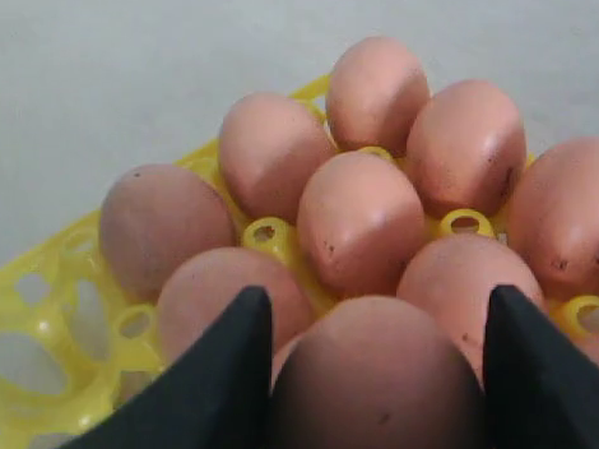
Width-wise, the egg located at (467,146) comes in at 0.042 m.
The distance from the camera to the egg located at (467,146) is 0.211 m.
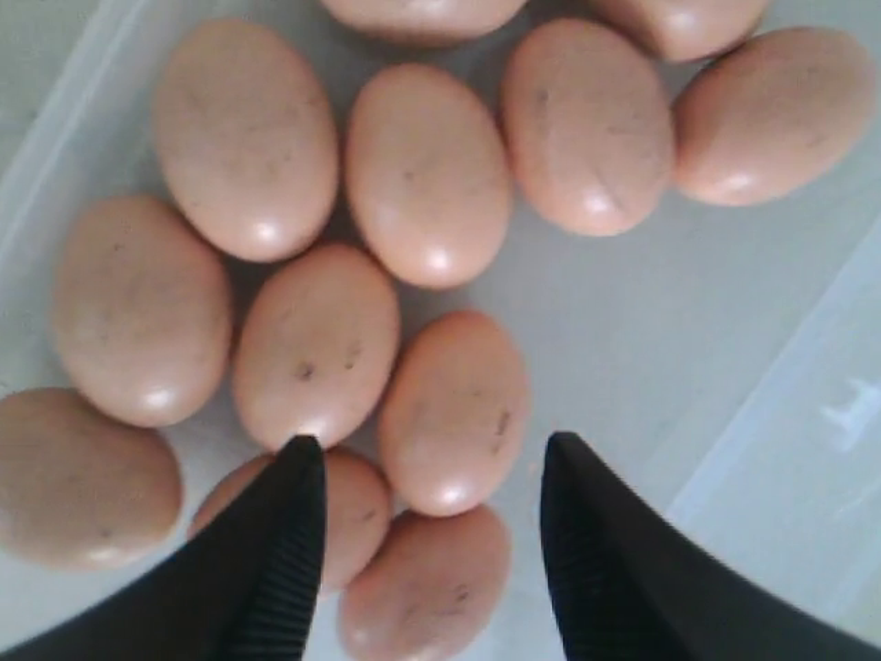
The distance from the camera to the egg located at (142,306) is 0.156 m.
